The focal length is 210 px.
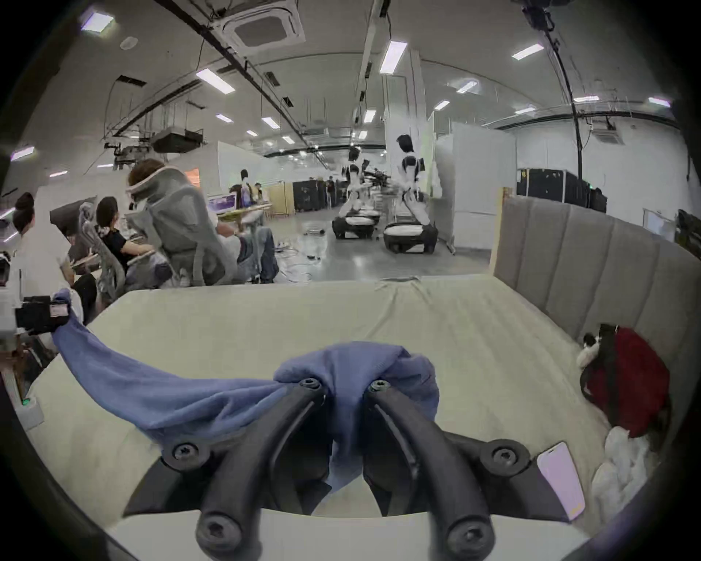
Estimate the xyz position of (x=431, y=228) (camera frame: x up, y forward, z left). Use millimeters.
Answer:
(663, 2438, -1015)

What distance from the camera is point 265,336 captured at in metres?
0.49

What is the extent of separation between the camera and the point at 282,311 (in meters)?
0.59

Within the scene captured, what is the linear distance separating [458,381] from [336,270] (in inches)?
76.18

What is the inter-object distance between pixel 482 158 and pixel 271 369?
3024 mm

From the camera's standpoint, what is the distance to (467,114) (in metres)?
4.67

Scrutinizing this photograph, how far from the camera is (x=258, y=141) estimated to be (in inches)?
219.41

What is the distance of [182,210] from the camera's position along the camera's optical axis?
628 millimetres

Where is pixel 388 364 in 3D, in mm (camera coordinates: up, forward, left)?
(-48, 111, -21)

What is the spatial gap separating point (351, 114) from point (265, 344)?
7.36 meters

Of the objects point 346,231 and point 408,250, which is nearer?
point 408,250

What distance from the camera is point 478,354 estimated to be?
1.258ft

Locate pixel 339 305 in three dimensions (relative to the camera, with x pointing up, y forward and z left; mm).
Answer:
(-74, 613, 33)

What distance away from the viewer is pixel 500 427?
222 millimetres

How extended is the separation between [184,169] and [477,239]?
25.624 feet

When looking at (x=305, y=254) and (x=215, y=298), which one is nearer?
(x=215, y=298)

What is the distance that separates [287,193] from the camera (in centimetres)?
615.1

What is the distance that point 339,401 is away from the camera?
0.09 metres

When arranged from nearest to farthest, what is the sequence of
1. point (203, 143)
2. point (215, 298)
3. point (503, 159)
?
point (215, 298), point (503, 159), point (203, 143)

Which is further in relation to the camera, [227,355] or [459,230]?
[459,230]

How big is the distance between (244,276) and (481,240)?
2.83 metres

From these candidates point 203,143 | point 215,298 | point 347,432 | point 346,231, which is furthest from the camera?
point 203,143

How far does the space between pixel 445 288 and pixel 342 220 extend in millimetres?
2879
